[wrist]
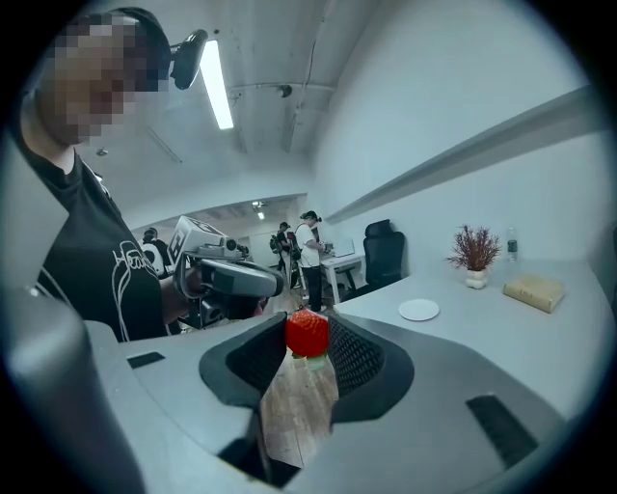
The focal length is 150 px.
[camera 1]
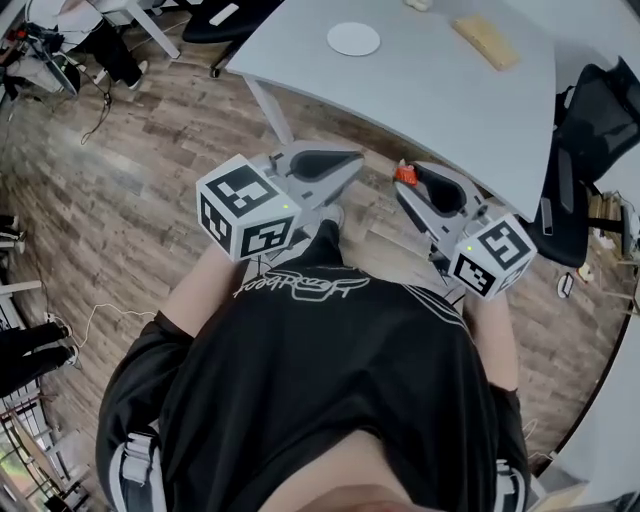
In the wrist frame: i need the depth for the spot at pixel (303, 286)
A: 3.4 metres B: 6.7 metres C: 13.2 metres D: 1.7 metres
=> A
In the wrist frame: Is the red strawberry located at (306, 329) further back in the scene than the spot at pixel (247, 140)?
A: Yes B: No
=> B
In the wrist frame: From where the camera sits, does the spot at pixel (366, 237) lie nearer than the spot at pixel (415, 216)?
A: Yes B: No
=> B
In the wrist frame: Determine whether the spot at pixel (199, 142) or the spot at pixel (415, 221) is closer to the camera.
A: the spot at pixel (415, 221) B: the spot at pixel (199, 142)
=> A
